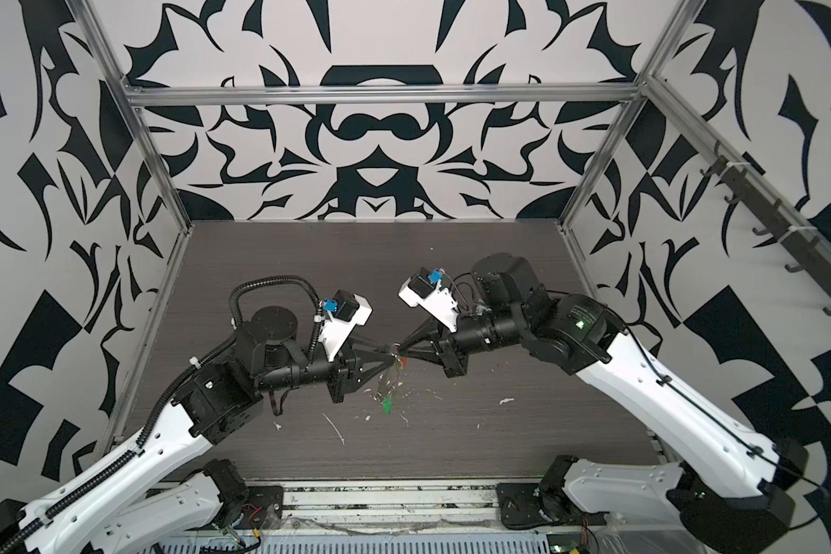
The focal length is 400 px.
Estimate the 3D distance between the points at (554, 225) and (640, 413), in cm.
91.3
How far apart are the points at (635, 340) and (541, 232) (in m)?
0.834
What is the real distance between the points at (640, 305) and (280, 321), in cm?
89.8
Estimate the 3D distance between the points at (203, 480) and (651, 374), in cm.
63.6
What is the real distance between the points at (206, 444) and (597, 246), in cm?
110.6
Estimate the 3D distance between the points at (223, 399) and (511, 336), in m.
0.365
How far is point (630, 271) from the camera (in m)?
0.996
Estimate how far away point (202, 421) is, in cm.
46.2
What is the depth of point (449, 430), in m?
0.849
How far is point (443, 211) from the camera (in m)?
1.266
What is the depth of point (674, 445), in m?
0.431
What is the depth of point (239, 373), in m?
0.513
